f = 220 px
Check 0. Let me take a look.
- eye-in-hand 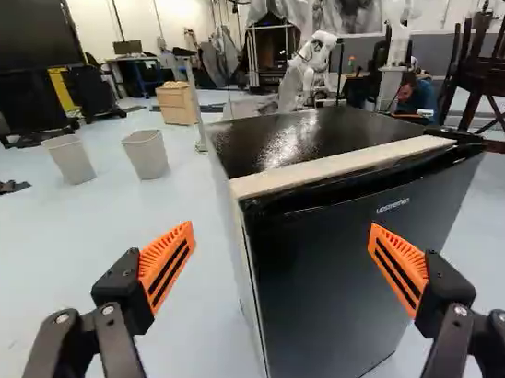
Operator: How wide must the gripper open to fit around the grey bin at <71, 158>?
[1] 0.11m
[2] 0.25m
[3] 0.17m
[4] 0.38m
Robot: 2
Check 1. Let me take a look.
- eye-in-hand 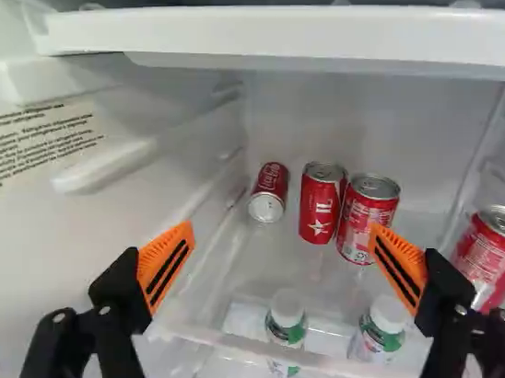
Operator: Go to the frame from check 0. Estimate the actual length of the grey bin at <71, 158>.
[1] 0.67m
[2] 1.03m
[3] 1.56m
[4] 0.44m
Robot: 4
